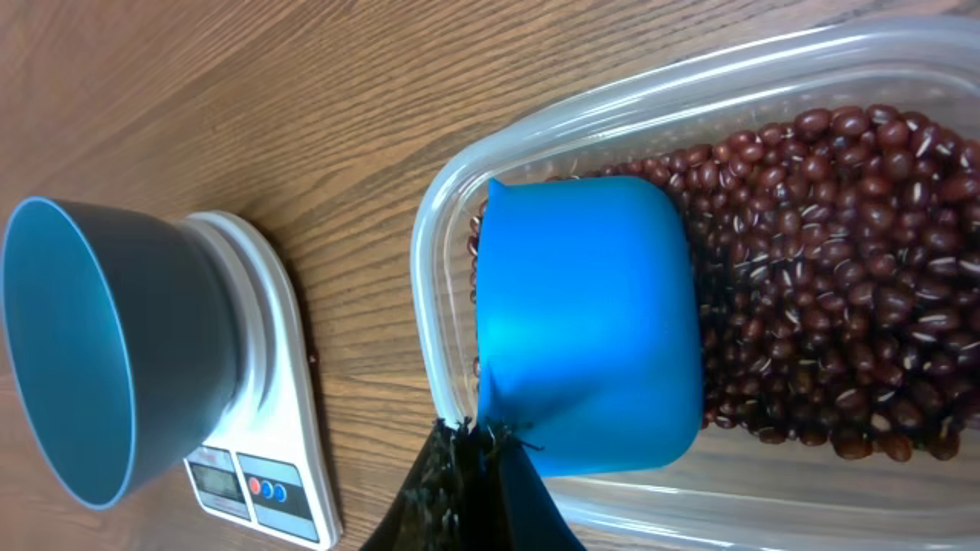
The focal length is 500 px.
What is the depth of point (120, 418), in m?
0.319
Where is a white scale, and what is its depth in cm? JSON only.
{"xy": [256, 469], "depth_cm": 32.4}
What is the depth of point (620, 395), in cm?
11.2
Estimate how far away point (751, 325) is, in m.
0.137
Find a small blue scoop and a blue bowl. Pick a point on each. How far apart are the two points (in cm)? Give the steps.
Small blue scoop: pixel (587, 308), depth ~ 11.4 cm
Blue bowl: pixel (117, 308), depth ~ 21.4 cm
Offset in the image plane ~ 18.3 cm
Depth offset = 21.4 - 11.4 = 10.0 cm
Total distance = sqrt(offset in the image plane**2 + depth offset**2) = sqrt(18.3**2 + 10.0**2) = 20.9 cm
